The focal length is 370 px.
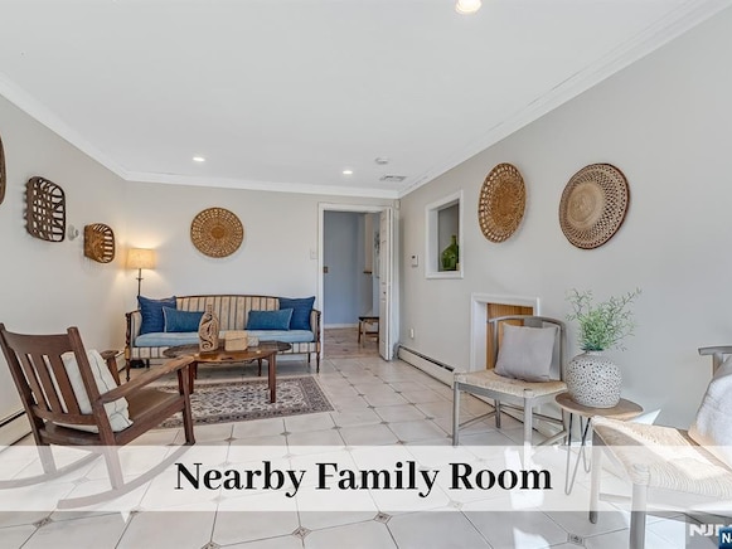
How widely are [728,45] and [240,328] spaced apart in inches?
183

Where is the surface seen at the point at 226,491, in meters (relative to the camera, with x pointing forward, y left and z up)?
(1.95, 0.74, -1.14)

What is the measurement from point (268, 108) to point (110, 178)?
8.15ft

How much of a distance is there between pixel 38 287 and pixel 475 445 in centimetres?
340

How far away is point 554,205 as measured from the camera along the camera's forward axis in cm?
255

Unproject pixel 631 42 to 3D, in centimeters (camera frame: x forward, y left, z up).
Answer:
(196, -139, 122)

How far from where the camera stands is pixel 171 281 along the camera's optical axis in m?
4.67

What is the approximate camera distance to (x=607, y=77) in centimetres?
217

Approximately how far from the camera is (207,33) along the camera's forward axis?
6.25 feet

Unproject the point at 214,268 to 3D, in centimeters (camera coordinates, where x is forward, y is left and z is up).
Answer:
(483, 197, 7)

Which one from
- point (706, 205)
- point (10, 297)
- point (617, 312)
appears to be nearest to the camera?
point (706, 205)

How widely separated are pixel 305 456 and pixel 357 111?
242 centimetres

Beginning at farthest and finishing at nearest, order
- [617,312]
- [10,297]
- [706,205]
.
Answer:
1. [10,297]
2. [617,312]
3. [706,205]

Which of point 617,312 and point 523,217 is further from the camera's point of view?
point 523,217

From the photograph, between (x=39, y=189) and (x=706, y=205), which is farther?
(x=39, y=189)

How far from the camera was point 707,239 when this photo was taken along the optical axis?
1.69 metres

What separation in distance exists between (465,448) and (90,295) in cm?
369

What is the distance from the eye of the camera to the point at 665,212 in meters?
1.86

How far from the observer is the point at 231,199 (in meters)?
4.86

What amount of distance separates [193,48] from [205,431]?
8.07ft

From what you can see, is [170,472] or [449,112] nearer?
[170,472]

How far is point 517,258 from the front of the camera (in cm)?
293

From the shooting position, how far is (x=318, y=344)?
444cm
